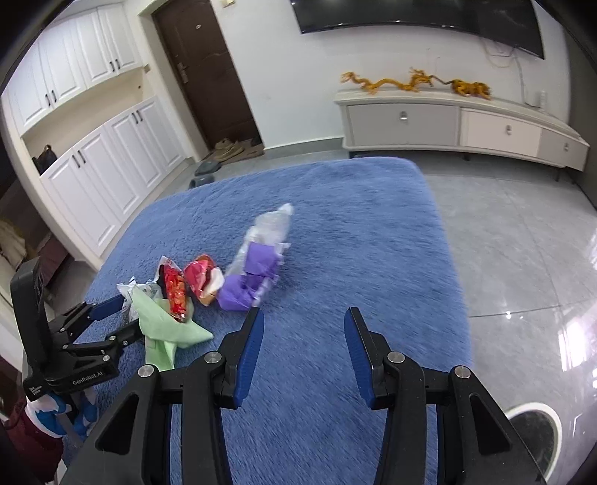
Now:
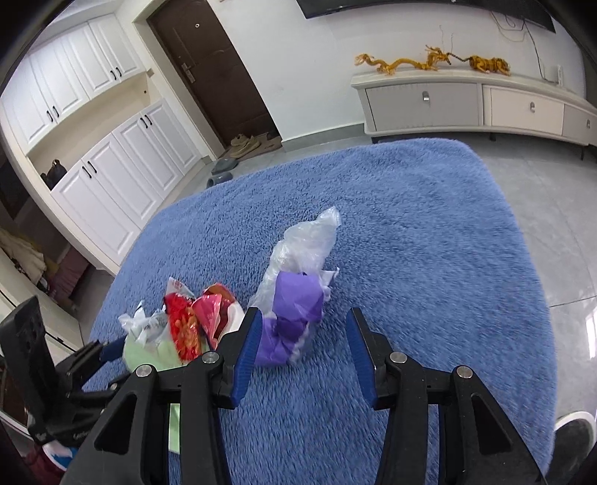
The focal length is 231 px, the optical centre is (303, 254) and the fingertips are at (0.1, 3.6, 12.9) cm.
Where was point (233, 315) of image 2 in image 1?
[214, 276]
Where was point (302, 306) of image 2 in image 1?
[262, 264]
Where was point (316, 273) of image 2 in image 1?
[274, 246]
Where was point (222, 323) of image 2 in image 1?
[206, 282]
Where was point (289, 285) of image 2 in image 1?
[255, 251]
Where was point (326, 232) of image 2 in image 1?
[283, 219]
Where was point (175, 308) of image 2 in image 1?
[168, 273]
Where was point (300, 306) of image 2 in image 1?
[261, 264]
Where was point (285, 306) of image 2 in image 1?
[251, 265]
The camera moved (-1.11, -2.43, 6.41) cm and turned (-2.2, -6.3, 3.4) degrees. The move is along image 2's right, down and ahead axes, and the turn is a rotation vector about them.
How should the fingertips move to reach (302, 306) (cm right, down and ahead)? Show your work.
In image 1: (262, 264)
Lens distortion: small
With the camera's turn undone = (262, 264) rotated by (2.2, 6.3, -3.4) degrees = (288, 257)
Shift in y = 257 - 306 = -49 px
Pixels from centre = 257 - 254 = 3 px
Depth = (focal length * move down - pixels from centre * move ahead) / shift = (231 * (-2.43) - 3 * 6.41) / (-49) = (-561.33 - 19.23) / (-49) = -580.56 / (-49) = 11.8 cm
Right of the camera = (x - centre x) * depth / focal length = (302 - 303) * 11.8 / 231 = -0.1 cm
Down from the camera = (y - centre y) * depth / focal length = (306 - 254) * 11.8 / 231 = 2.7 cm
Offset = (right, down, depth) - fingertips = (-0.1, 2.7, 11.8) - (0.1, 3.6, 12.9) = (-0.2, -0.9, -1.1) cm
Between the fingers? maybe
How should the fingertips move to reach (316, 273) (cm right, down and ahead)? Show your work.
In image 1: (274, 246)
Lens distortion: small
With the camera's turn undone = (274, 246) rotated by (2.2, 6.3, -3.4) degrees = (299, 238)
Shift in y = 238 - 273 = -35 px
Pixels from centre = 238 - 254 = -16 px
Depth = (focal length * move down - pixels from centre * move ahead) / shift = (231 * (-2.43) - (-16) * 6.41) / (-35) = (-561.33 - (-102.56)) / (-35) = -458.77 / (-35) = 13.1 cm
Right of the camera = (x - centre x) * depth / focal length = (316 - 303) * 13.1 / 231 = 0.7 cm
Down from the camera = (y - centre y) * depth / focal length = (273 - 254) * 13.1 / 231 = 1.1 cm
Offset = (right, down, depth) - fingertips = (0.7, 1.1, 13.1) - (0.1, 3.6, 12.9) = (0.6, -2.5, 0.2) cm
Between the fingers? no
